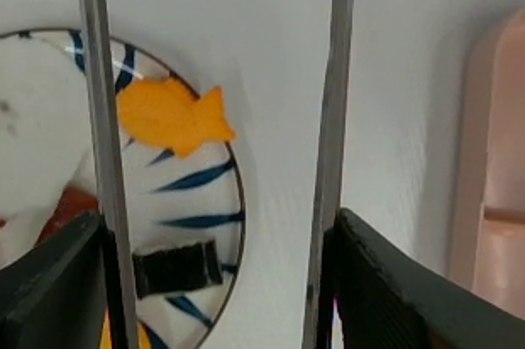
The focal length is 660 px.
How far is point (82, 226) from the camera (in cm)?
13.2
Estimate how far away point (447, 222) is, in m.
0.361
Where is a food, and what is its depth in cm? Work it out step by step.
Location: (160, 112)
Edge pixels: (120, 120), (223, 115)
Size in the image = sqrt((223 - 120)**2 + (120 - 115)**2) = 103 px
Actual size ~ 5.3 cm
Distance from the camera = focal length * actual size / size in the image = 660 * 5.3 / 103 = 34.0 cm
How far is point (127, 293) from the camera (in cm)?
15.5
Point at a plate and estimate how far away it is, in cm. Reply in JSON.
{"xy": [182, 199], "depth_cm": 35.5}
